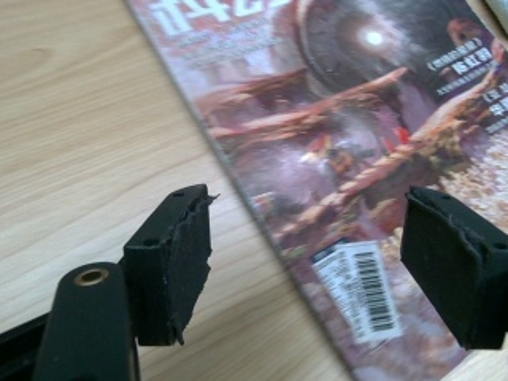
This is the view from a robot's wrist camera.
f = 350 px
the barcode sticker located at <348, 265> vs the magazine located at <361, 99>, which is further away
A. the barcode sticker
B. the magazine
B. the magazine
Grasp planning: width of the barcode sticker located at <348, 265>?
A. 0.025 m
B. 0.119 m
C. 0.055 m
A. 0.025 m
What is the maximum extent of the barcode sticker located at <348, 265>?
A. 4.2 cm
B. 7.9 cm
A. 4.2 cm
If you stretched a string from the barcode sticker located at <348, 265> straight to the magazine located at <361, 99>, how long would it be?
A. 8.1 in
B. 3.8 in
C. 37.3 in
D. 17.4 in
B. 3.8 in
